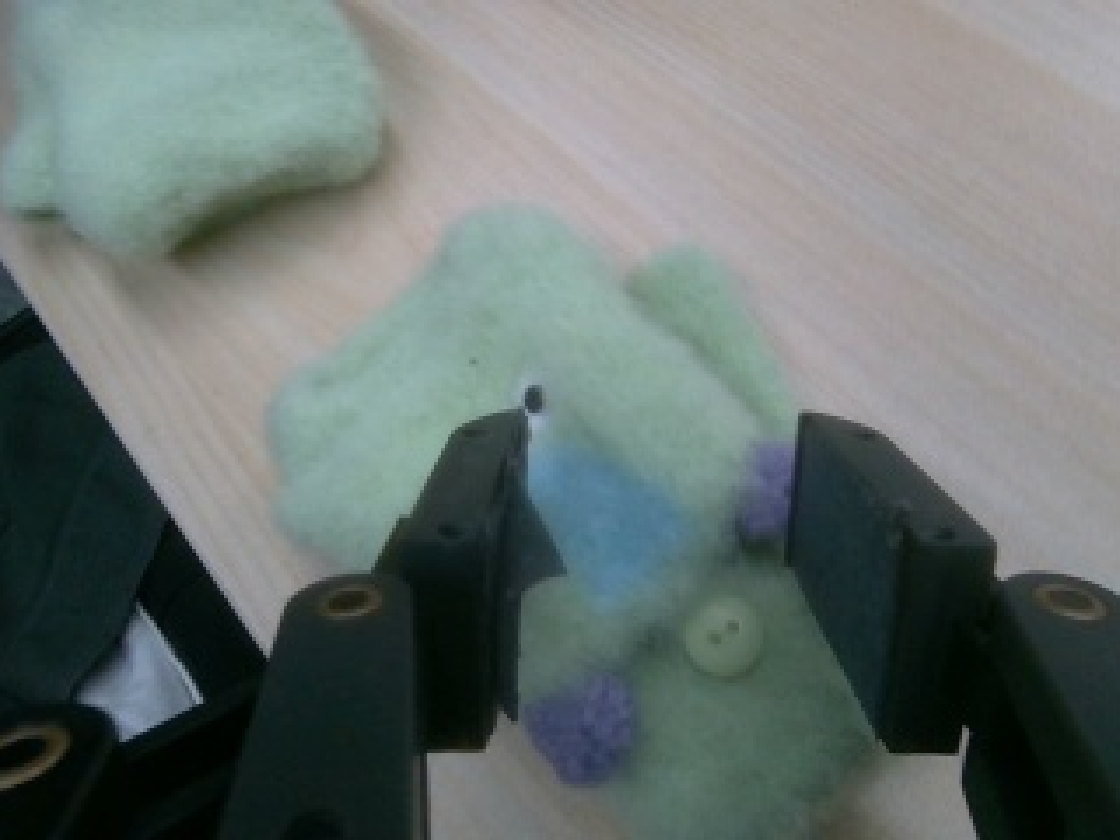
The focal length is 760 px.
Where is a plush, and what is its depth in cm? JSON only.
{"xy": [635, 365], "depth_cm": 9.8}
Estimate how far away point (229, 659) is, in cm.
23.4
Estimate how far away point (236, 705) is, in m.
0.061
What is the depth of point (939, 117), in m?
0.154
